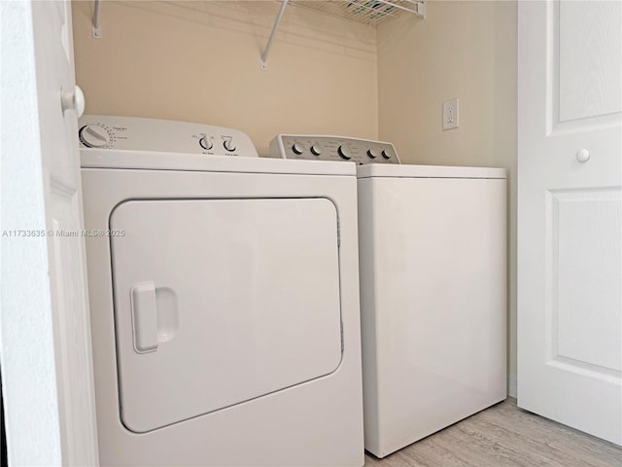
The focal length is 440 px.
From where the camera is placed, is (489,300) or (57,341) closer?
(57,341)

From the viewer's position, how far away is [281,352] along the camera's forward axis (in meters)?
1.06

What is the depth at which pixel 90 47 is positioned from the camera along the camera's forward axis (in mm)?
1441

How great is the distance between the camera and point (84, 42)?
1.43 m

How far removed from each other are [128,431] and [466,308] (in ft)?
3.52

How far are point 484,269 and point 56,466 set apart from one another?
1.43 m

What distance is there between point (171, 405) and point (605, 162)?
1.32m

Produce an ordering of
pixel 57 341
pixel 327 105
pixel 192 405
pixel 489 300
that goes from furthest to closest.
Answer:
pixel 327 105, pixel 489 300, pixel 192 405, pixel 57 341

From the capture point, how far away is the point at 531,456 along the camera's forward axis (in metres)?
1.25

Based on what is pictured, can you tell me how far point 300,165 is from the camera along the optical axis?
1072 millimetres

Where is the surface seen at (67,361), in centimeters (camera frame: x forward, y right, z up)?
(42, -23, -12)

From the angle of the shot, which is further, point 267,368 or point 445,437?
point 445,437

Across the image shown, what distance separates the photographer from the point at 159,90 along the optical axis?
157 centimetres

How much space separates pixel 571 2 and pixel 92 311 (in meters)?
1.55

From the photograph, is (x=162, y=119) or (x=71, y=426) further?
(x=162, y=119)

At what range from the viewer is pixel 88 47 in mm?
1438

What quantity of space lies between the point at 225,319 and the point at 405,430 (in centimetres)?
71

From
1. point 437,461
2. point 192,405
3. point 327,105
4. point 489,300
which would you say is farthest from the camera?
point 327,105

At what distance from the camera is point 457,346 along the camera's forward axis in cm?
144

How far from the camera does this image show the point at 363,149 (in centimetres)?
173

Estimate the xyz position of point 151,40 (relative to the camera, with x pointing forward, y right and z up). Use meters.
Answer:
(1.55, -0.57, 0.69)

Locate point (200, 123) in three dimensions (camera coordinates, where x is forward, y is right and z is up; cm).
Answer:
(166, -42, 42)

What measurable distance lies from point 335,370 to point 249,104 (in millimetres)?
1125
